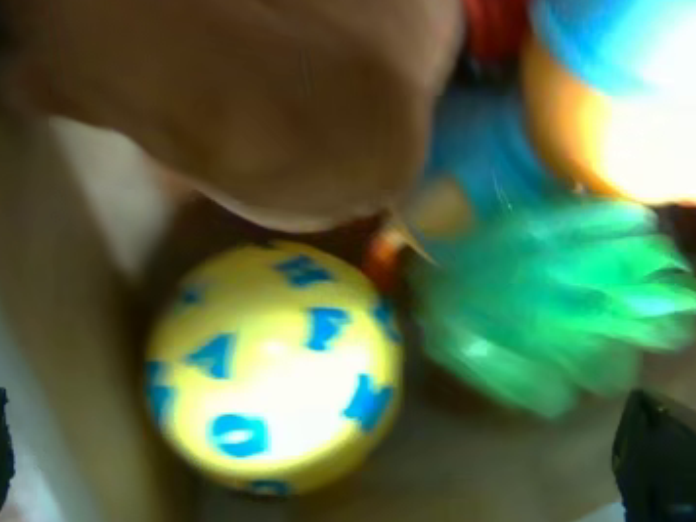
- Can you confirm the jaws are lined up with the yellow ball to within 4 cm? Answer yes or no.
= Yes.
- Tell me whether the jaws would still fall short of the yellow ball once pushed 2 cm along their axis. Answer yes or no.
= Yes.
